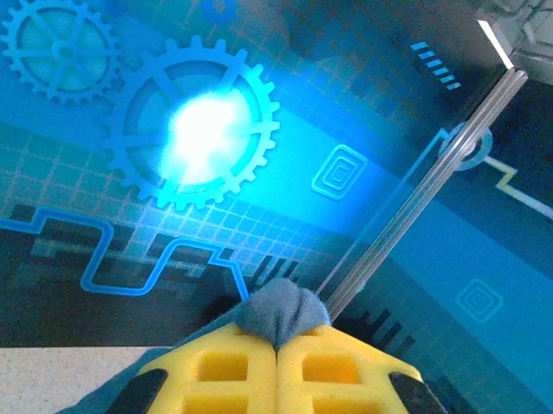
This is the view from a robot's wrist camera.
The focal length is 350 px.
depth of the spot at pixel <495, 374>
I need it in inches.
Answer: About 27.8 in.
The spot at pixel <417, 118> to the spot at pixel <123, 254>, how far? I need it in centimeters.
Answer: About 66.0 cm.
